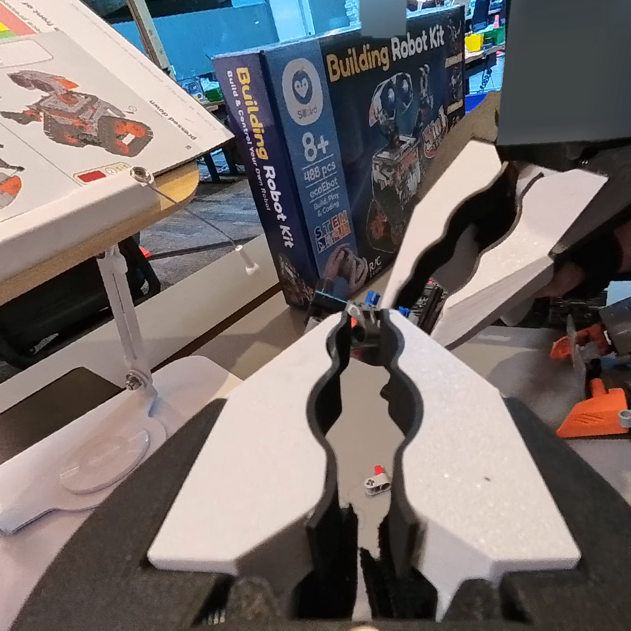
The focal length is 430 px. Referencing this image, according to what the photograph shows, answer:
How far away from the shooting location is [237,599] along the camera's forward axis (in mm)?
56

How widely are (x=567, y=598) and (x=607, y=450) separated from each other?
0.225 m

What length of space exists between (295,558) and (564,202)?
16.5cm

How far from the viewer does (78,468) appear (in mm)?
325

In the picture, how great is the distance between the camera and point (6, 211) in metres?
0.242

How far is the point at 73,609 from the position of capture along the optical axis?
0.058m

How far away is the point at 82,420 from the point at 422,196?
1.131 ft

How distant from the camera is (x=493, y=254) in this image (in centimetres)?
16.9

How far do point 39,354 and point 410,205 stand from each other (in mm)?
1239

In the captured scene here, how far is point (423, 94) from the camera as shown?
47.8cm

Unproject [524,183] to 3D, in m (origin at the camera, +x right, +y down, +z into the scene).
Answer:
(0.098, -0.060, 0.195)

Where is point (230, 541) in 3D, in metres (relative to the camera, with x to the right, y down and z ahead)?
(-0.012, 0.035, 0.065)

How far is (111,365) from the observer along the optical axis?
471 millimetres

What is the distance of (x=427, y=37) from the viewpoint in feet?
1.518

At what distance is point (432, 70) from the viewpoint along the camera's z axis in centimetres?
48.2

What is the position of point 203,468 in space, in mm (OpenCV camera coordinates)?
(-20, 28, 79)
